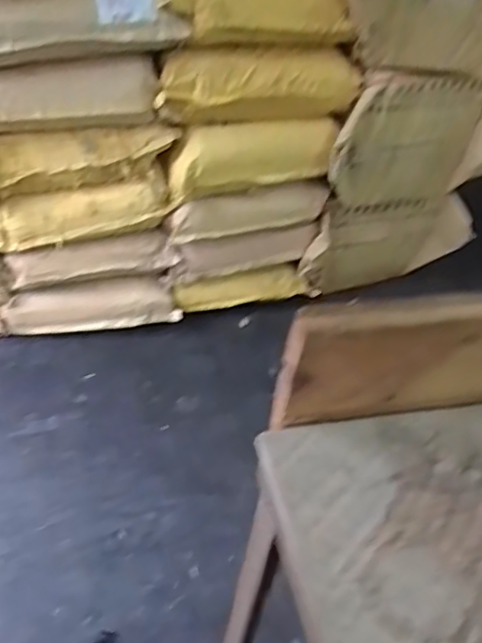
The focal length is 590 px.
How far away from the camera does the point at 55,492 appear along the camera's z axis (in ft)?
3.786

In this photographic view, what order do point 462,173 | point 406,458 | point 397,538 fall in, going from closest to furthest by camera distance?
point 397,538 → point 406,458 → point 462,173

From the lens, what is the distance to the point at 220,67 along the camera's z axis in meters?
1.151

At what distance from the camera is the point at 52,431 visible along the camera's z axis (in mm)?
1264

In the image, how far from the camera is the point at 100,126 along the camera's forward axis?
1.192 meters

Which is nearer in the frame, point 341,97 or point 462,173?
point 341,97

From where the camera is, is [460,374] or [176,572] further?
[176,572]

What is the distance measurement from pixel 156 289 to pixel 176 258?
10.0 centimetres

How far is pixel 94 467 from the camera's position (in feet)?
4.000

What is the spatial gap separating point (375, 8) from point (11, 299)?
972 mm

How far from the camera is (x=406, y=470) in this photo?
39.0cm

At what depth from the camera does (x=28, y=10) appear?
100.9cm

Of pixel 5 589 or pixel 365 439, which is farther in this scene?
pixel 5 589

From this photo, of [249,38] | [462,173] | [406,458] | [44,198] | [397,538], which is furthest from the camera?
[462,173]

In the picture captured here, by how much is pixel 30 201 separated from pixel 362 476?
3.534 feet

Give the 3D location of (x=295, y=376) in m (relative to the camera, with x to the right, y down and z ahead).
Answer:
(0.035, 0.036, 0.376)

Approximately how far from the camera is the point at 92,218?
4.212 feet

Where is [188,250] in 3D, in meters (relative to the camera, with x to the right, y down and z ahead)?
(-0.125, -0.166, 1.379)

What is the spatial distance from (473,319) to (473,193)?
59.83 inches

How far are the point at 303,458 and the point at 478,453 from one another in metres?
0.124

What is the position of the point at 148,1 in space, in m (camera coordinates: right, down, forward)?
(-0.163, -0.561, 1.036)

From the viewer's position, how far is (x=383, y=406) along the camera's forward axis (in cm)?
42.1

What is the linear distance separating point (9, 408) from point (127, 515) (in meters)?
0.381
